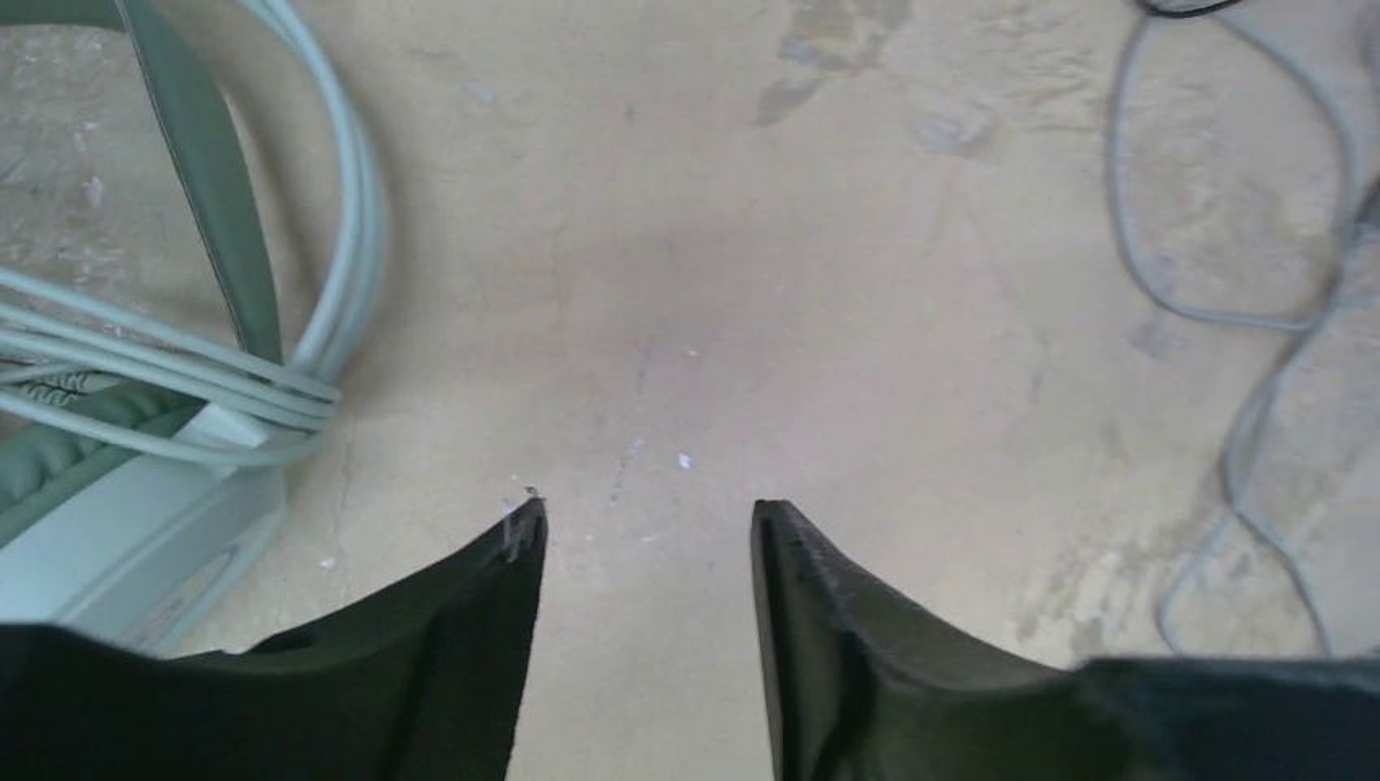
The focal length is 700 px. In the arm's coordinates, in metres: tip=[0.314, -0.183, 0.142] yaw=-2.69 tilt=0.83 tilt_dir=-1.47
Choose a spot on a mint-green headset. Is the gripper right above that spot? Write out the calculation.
Mint-green headset: pixel (174, 415)
Where the gripper would land: (561, 443)
Error right in the image ≈ -0.103 m
Error up in the image ≈ 0.019 m
Image right, in the arm's axes = (cos(yaw), sin(yaw)) = (cos(-2.69), sin(-2.69)) = (-0.900, -0.436)
Image up, in the arm's axes = (-sin(yaw), cos(yaw)) = (0.436, -0.900)
Move = error right × image right + error up × image up = -0.103 × (-0.900, -0.436) + 0.019 × (0.436, -0.900) = (0.101, 0.028) m
Target = tip + move = (0.314, -0.183) + (0.101, 0.028) = (0.415, -0.155) m
Distance to move = √(0.101² + 0.028²) = 0.105 m
Lined up (within 0.02 m)? 0.105 ≥ 0.02, so no
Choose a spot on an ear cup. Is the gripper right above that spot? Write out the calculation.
Ear cup: pixel (54, 462)
Where the gripper would land: (561, 443)
Error right in the image ≈ -0.120 m
Error up in the image ≈ 0.011 m (measured parallel to the ground, though from here the point appears below the landing spot)
Image right, in the arm's axes = (cos(yaw), sin(yaw)) = (cos(-2.69), sin(-2.69)) = (-0.900, -0.436)
Image up, in the arm's axes = (-sin(yaw), cos(yaw)) = (0.436, -0.900)
Move = error right × image right + error up × image up = -0.120 × (-0.900, -0.436) + 0.011 × (0.436, -0.900) = (0.113, 0.042) m
Target = tip + move = (0.314, -0.183) + (0.113, 0.042) = (0.427, -0.141) m
Distance to move = √(0.113² + 0.042²) = 0.121 m
Lined up (within 0.02 m)? 0.121 ≥ 0.02, so no
